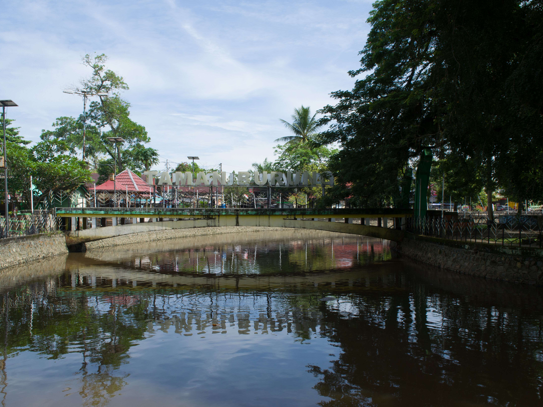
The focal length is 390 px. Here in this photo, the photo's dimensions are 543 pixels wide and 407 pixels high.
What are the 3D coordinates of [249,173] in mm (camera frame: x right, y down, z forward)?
(-1760, -2415, 31167)

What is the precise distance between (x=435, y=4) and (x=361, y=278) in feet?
44.6

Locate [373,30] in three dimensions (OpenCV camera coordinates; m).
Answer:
(7.15, -12.17, 27.36)

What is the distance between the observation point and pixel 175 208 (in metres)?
27.9

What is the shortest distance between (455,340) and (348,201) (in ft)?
59.0

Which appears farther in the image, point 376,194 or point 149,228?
point 149,228

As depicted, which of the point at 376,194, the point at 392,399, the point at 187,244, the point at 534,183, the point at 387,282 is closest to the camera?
the point at 392,399

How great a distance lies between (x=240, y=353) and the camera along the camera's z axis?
1058 cm

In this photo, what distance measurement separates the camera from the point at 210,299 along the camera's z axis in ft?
56.1

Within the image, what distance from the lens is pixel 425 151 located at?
2666 centimetres

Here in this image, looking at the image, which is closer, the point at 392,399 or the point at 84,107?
the point at 392,399

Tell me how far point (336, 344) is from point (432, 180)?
112ft

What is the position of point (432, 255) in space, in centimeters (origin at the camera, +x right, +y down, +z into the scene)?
(993, 322, 2418)

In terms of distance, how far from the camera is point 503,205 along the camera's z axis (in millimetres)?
74467

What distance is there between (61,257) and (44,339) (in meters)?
20.1

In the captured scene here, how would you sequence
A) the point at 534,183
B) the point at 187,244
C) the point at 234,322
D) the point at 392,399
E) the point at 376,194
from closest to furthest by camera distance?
the point at 392,399 < the point at 234,322 < the point at 534,183 < the point at 376,194 < the point at 187,244

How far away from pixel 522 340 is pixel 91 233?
99.6 ft

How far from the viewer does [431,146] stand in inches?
984

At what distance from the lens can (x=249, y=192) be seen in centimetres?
3794

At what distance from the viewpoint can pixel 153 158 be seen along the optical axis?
5086cm

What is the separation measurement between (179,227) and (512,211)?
150 feet

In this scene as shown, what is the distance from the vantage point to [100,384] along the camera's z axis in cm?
872

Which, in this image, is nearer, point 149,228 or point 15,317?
point 15,317
